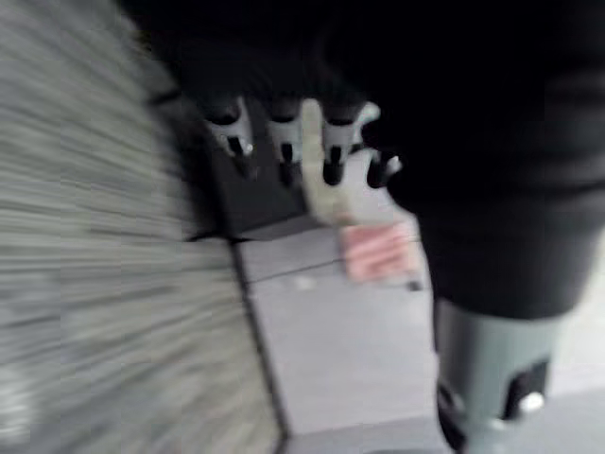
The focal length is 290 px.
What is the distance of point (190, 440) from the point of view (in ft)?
3.11

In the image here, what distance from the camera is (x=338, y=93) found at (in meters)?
0.07

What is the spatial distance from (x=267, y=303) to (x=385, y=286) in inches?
24.00

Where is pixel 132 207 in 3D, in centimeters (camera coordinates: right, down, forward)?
(-61.2, -9.6, 97.3)

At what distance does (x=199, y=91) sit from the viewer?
86mm

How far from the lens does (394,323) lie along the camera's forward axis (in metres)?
1.35

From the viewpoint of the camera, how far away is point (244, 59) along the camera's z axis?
2.77 inches

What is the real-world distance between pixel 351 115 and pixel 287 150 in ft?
0.21

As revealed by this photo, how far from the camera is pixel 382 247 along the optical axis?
128.9 centimetres

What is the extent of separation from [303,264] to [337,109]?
4.368 feet

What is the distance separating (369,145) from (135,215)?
1.10m

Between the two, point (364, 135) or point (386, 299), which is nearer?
point (364, 135)

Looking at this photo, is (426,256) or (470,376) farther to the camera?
(470,376)

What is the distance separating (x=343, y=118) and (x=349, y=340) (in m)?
1.44

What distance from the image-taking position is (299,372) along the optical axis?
1500 millimetres

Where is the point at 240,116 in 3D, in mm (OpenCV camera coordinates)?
(-31, -52, 124)

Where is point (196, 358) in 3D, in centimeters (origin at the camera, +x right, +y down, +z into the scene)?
(-43.2, 46.2, 106.5)

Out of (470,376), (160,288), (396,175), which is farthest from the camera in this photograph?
(160,288)

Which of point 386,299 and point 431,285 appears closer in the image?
point 431,285

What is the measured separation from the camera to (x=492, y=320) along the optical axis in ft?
0.24

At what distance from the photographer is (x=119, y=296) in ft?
2.83

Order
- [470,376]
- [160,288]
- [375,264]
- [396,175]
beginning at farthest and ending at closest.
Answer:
[375,264] > [160,288] > [470,376] > [396,175]

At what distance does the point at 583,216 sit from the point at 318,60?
0.06 meters
